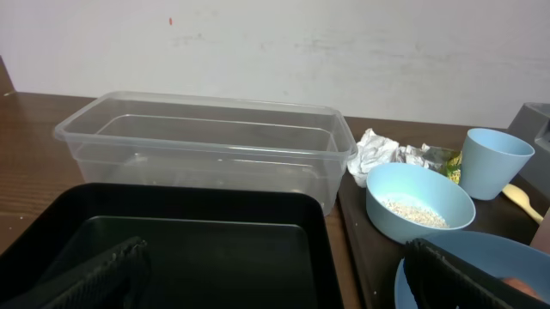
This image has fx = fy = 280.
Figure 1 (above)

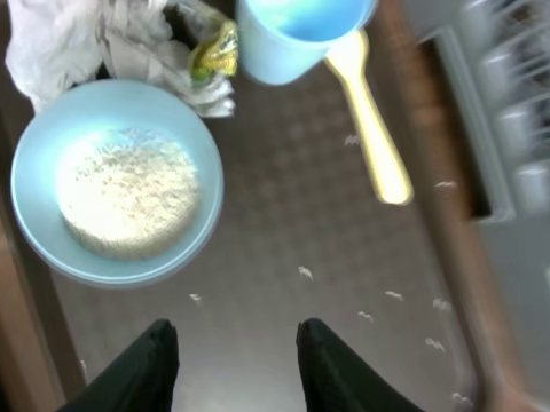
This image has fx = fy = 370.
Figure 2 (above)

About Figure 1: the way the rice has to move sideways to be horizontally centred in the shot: left.
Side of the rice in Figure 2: left.
